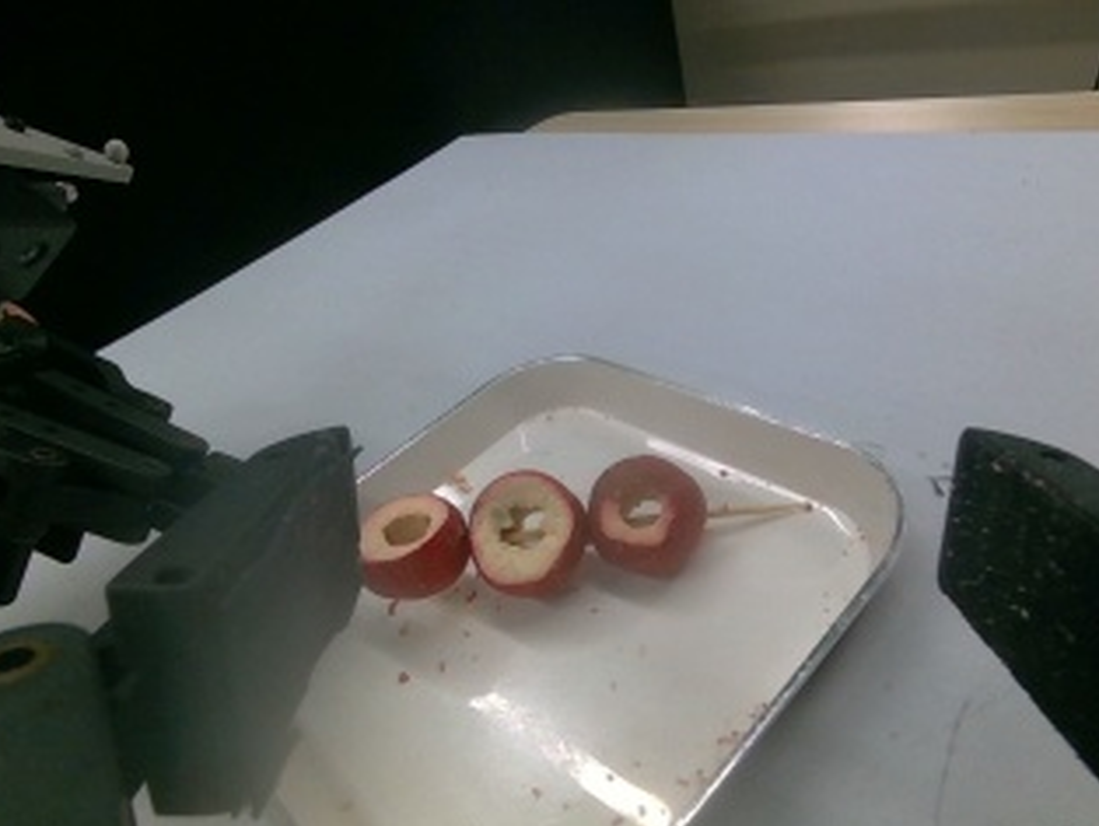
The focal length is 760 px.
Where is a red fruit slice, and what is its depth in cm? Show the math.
Position in the image: (414, 533)
Edge pixels: (414, 498), (414, 596)
Apparent size = 596 − 498 = 98 px
Actual size ≈ 2.6 cm
Distance = focal length × actual size ÷ apparent size = 760 × 2.6 ÷ 98 = 20.2 cm
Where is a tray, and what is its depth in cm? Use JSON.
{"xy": [512, 719], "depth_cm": 17.8}
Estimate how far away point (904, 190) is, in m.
0.33
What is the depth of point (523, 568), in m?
0.19
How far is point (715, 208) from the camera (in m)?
0.37
